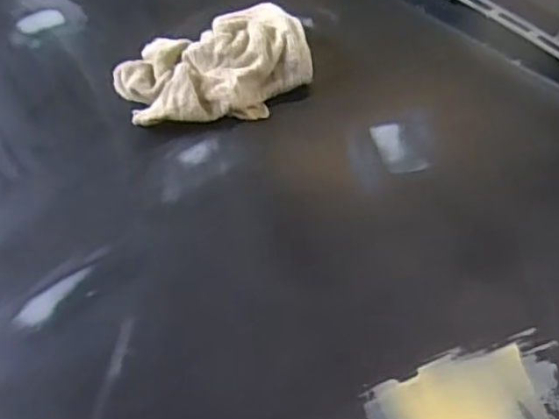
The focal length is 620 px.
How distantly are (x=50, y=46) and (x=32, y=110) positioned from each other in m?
0.115

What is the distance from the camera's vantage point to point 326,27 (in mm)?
862

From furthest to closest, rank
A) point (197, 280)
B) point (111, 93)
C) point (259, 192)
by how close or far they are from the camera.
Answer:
point (111, 93)
point (259, 192)
point (197, 280)

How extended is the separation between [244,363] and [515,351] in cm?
25.8

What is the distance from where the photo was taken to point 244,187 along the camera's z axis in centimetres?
67.3

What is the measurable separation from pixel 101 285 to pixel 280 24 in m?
0.390

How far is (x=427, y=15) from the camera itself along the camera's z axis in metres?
0.975

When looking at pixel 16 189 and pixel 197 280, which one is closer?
pixel 197 280

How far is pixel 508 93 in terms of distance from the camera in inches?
32.07

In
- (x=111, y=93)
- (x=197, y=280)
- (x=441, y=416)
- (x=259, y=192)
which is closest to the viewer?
(x=441, y=416)

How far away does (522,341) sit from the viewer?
1.932 feet

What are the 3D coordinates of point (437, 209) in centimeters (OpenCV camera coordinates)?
(16.9, 0.0, 66.0)

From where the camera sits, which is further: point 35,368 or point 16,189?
point 16,189

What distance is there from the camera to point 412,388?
559mm

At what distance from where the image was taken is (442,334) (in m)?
0.590

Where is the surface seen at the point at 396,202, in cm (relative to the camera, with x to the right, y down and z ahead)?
(12.6, -0.7, 66.4)

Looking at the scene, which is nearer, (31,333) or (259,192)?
(31,333)

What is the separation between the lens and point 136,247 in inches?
25.00

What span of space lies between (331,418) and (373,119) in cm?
36.1

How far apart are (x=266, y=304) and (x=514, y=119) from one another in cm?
41.8

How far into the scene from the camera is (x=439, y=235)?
644mm

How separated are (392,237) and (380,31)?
362 mm

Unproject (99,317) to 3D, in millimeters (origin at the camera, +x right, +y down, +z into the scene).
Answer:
(-174, 105, 597)
